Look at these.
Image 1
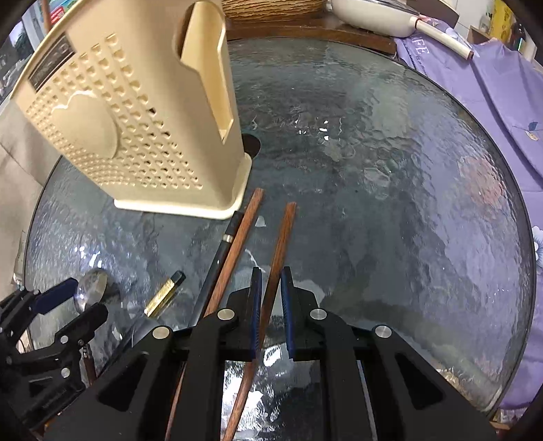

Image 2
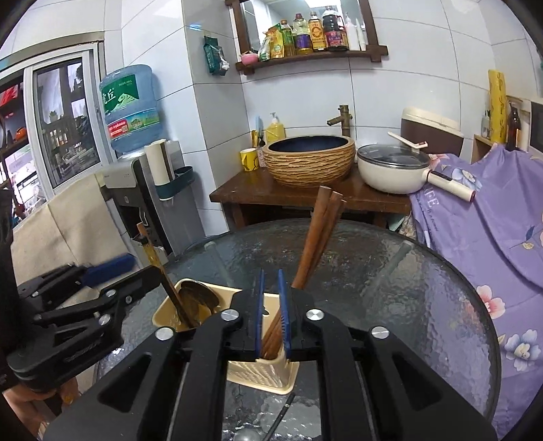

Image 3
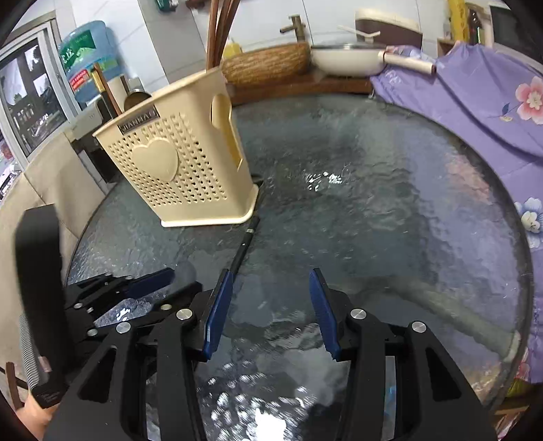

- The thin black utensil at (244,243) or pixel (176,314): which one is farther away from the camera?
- The thin black utensil at (244,243).
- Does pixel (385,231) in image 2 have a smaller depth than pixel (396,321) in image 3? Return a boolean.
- False
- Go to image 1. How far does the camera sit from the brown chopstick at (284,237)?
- Around 0.146 m.
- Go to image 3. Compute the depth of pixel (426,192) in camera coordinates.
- Around 0.205 m.
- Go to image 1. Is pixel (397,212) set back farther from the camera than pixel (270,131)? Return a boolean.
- False
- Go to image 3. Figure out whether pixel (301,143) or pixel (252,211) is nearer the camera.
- Pixel (252,211).
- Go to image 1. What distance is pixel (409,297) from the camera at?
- Around 0.120 m.
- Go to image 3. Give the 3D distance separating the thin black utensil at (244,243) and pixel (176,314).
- Around 0.142 m.
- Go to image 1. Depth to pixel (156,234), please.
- Around 0.157 m.
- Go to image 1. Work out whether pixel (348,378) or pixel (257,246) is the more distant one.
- Pixel (257,246).
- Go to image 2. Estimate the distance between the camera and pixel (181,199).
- Around 0.938 m.
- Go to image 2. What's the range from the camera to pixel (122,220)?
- Around 0.913 m.
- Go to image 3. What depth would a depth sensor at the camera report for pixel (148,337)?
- Around 0.065 m.
